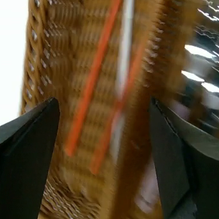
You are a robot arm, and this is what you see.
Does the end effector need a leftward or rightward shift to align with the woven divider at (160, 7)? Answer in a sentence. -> From the hand's current position, the woven divider at (160, 7) is to the right.
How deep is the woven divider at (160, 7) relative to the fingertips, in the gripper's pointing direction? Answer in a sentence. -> The forward offset of the woven divider at (160, 7) from the gripper's fingertips along the approach axis is 50 mm.
